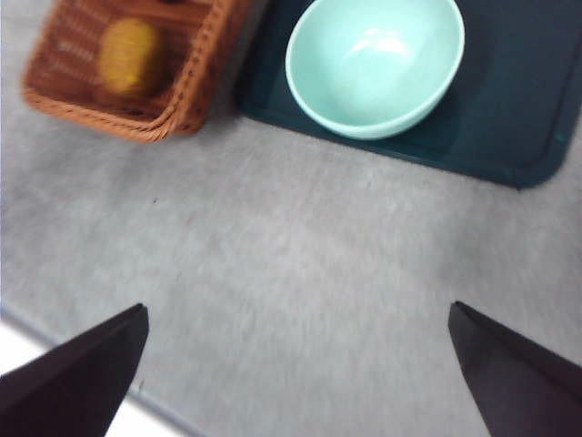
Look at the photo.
the bowl at (375, 64) to the spot at pixel (282, 180) dist - 4.7 inches
the bowl at (375, 64) depth from viewpoint - 13.0 inches
the spot at pixel (282, 180) z-depth - 13.5 inches
the spot at pixel (185, 180) z distance from camera - 14.7 inches
the spot at pixel (410, 379) depth value - 11.0 inches
the spot at pixel (360, 262) vs the spot at pixel (78, 370) farther - the spot at pixel (360, 262)
